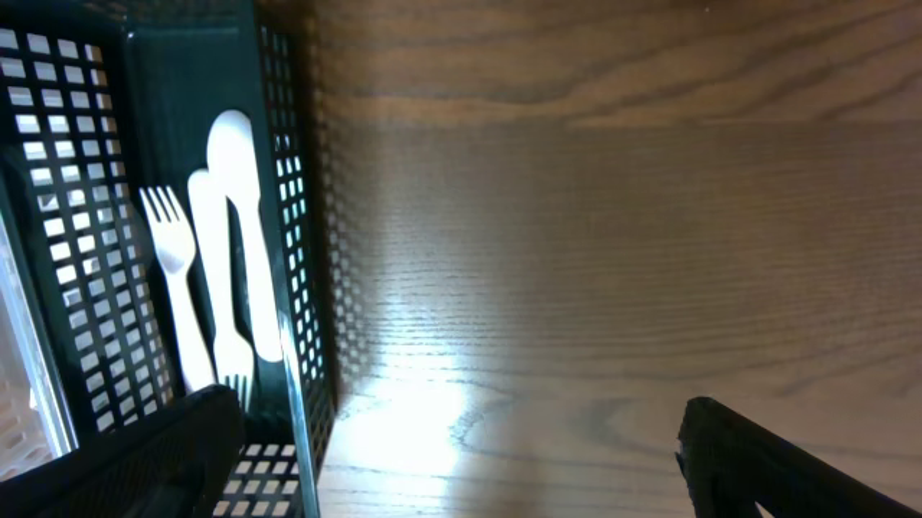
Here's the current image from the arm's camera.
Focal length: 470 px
need to line up on the white plastic utensil at (232, 153), how much each way
Answer in cm. Tell me briefly.
Translate 13.3 centimetres to the left and 1.3 centimetres up.
Tell me the horizontal and vertical moves to align the end effector with the black basket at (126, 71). Answer in cm. Tell me briefly.
Go 19.1 centimetres to the left and 5.8 centimetres up.
Along the approach axis, how far is the white plastic utensil at (232, 153) ahead of the jaws? Answer in cm. Tell me briefly.
Looks like 20.1 centimetres.
Give the depth of the white fork at (170, 230) relative to the camera. Answer in cm. Tell me briefly.
About 28.6 centimetres from the camera.
Advance the TCP 33 centimetres along its approach direction: would it remain short of the black basket? Reply YES or NO.
NO
Which way should the end effector shift to line up with the white fork at (170, 230), left or right? Tell me briefly.
That's left.
